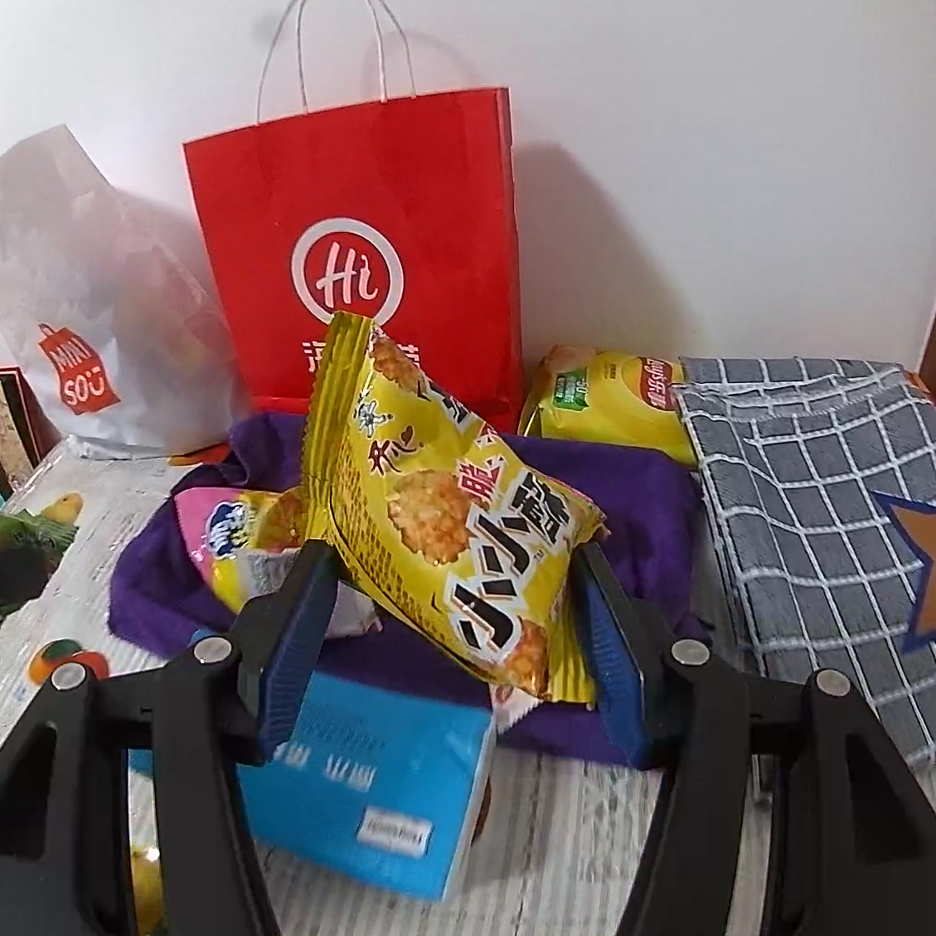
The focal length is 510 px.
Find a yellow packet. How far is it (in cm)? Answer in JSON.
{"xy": [442, 514], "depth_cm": 10.5}
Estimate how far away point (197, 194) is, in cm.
31.3
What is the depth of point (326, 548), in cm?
11.2
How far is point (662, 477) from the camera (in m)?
0.33
